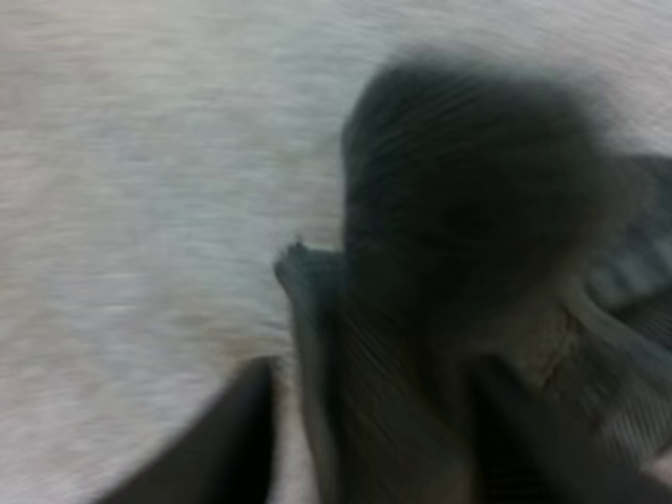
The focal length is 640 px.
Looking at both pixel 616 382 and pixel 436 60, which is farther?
pixel 436 60

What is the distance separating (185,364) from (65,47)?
0.405 feet

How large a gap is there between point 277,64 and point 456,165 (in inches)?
3.44

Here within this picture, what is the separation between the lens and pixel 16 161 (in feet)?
0.775

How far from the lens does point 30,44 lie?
23.5cm

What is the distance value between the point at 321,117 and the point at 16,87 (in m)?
0.113

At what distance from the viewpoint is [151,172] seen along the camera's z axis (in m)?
0.234

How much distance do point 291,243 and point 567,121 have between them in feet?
0.332

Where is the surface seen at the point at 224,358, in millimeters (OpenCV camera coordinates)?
(-43, 35, 232)

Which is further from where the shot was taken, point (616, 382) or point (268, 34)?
point (268, 34)

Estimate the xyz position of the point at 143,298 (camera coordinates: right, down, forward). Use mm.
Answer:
(-73, 13, 234)

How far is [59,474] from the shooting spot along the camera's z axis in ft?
0.761

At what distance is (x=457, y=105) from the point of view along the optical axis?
184 mm

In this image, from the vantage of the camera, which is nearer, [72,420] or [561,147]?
[561,147]

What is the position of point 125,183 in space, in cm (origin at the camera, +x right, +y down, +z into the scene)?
(-7.9, -2.9, 23.4)

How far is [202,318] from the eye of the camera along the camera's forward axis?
0.233m

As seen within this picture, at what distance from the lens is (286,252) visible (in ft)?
0.759

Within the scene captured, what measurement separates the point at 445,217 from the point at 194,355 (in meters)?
0.110

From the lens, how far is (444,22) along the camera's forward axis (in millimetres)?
228

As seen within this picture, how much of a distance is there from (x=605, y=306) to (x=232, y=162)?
5.27 inches

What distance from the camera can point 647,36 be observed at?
22.5 cm
